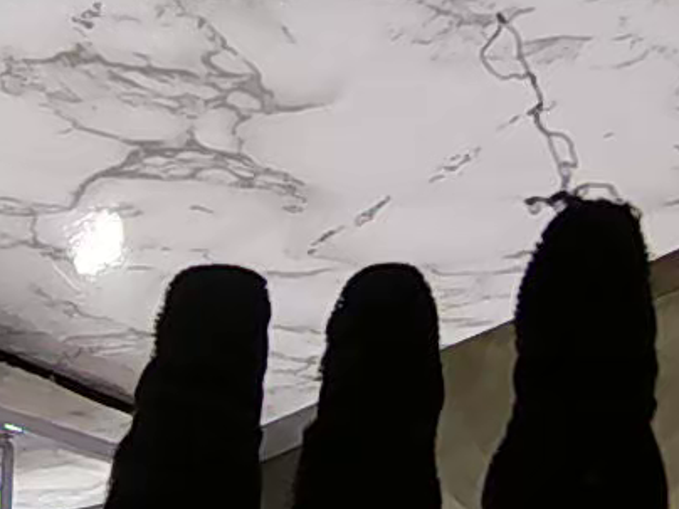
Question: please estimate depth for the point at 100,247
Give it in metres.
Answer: About 0.342 m

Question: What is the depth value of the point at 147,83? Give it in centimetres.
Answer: About 25.6 cm

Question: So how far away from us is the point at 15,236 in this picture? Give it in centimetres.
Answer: About 32.7 cm

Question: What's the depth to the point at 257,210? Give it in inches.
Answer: About 13.0 in

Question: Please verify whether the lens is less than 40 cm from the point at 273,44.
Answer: Yes

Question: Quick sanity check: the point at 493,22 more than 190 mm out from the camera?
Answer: Yes

